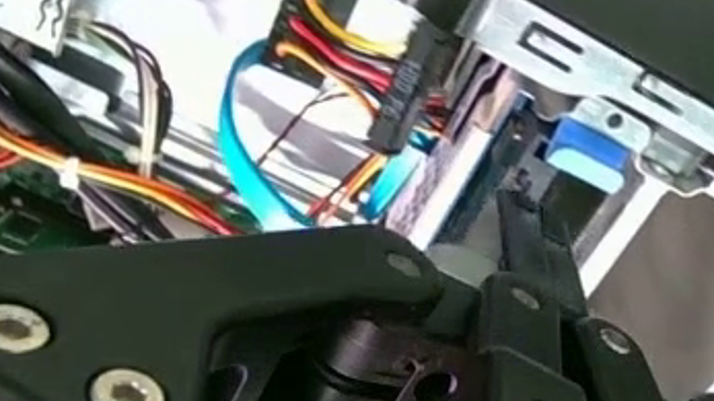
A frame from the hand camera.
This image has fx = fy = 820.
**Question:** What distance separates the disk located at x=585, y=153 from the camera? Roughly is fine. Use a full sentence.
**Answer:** Measured from the camera, the disk located at x=585, y=153 is 17 centimetres away.

